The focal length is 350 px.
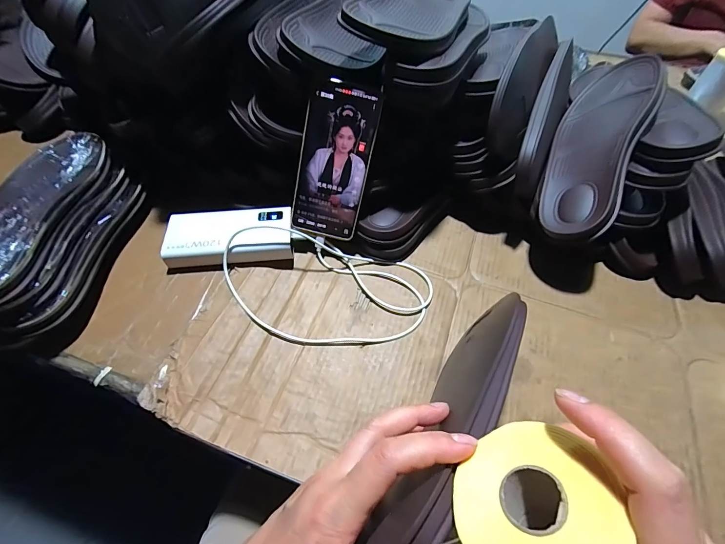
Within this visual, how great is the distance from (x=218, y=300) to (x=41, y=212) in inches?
7.64

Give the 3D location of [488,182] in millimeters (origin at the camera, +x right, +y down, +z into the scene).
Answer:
(153, -109, 423)

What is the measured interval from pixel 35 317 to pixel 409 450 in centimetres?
36.5

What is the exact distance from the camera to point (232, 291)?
1.276ft

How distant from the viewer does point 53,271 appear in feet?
1.122

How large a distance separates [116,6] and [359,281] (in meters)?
0.347

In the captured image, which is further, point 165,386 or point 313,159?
point 313,159

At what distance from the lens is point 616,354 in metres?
0.370

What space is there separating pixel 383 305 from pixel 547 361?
0.181m

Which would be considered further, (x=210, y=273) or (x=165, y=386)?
(x=210, y=273)

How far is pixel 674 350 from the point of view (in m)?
0.375

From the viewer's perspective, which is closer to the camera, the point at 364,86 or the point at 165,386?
the point at 165,386

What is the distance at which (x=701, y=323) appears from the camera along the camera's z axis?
1.305ft

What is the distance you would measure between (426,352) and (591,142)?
317 millimetres

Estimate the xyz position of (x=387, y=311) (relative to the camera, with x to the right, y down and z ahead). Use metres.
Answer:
(0.028, 0.045, 0.391)

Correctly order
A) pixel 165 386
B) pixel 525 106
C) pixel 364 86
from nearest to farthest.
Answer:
pixel 165 386 → pixel 364 86 → pixel 525 106

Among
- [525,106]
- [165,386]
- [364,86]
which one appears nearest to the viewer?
[165,386]

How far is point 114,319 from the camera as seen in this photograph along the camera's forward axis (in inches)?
14.67

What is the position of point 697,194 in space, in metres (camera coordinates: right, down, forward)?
(0.418, -0.097, 0.434)

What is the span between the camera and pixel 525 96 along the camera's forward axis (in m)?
0.392

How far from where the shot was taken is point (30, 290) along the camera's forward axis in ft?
1.051

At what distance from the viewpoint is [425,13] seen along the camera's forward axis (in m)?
0.375

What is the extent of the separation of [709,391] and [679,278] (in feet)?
0.416
